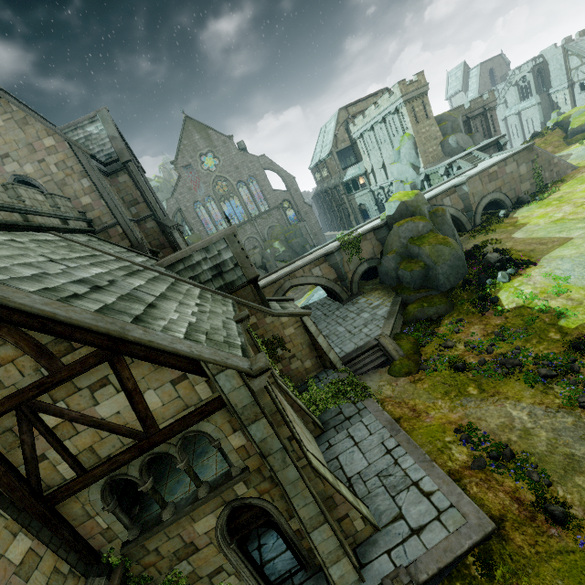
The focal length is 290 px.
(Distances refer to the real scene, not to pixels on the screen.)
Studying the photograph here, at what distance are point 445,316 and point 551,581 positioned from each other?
14.4 metres

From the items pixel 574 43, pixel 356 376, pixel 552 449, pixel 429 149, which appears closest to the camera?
pixel 552 449

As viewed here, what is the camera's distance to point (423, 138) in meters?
37.6

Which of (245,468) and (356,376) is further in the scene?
(356,376)

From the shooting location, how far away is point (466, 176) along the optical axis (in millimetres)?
27984

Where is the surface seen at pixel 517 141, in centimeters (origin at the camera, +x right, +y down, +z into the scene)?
(4983, -3346, 6469)

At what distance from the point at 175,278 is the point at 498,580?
1599 cm

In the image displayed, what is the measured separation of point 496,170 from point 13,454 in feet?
123

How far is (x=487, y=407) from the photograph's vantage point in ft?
41.0

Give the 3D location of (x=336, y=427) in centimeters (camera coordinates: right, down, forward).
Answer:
(207, 629, 1365)

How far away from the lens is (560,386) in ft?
38.8

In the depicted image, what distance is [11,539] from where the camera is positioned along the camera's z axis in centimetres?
593

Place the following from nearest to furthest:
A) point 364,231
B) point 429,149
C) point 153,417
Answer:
1. point 153,417
2. point 364,231
3. point 429,149

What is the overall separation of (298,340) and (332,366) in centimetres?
271

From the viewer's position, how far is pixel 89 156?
1794 centimetres

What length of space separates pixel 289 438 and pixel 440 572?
534 centimetres

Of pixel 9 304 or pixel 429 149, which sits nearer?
pixel 9 304

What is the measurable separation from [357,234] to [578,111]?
43850mm

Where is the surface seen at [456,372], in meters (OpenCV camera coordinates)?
(8.41, 4.10, 15.00)

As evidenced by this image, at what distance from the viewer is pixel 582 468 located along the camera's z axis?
920cm

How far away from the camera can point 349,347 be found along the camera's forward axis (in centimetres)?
1956

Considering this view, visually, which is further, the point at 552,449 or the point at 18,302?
the point at 552,449

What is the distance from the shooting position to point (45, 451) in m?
6.50
